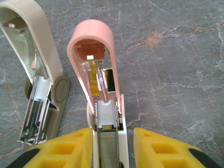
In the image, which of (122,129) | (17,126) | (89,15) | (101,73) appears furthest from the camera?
(89,15)

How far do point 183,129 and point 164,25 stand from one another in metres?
0.098

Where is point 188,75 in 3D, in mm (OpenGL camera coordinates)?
(67, 6, -121)

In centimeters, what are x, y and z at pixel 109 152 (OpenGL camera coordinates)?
(-0.3, -4.9, -9.7)

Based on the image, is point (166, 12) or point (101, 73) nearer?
point (101, 73)

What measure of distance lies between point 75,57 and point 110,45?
18 mm

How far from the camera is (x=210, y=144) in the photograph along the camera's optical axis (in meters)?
0.107

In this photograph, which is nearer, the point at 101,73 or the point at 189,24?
the point at 101,73

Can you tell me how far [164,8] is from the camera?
13.9cm

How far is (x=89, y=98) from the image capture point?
9.2cm

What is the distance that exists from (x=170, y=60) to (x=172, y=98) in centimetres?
3.5

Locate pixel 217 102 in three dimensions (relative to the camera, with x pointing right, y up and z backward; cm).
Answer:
(8.7, -1.6, -11.3)

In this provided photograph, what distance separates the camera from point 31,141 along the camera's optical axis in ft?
0.355

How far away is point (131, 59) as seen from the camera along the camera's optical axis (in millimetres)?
130

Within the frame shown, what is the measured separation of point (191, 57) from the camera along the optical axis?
124 mm

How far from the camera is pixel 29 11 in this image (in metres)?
0.073

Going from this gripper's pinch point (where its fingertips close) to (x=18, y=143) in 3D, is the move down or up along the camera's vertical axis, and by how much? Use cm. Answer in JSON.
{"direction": "down", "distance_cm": 1.9}

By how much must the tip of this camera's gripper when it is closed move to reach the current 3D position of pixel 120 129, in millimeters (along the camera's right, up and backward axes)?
(4, 1, -8)

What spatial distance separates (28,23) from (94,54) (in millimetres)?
41

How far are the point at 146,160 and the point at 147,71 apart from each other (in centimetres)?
8.0

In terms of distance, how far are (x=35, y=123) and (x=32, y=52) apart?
55 mm

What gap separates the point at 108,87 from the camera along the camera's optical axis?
0.294 ft

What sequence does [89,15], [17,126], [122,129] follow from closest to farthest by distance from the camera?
[122,129]
[17,126]
[89,15]

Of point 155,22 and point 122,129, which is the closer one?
point 122,129

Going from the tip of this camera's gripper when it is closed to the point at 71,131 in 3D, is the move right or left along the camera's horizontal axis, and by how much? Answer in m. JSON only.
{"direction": "left", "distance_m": 0.037}

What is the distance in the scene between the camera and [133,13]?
0.462ft

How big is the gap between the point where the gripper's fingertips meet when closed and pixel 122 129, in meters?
0.011
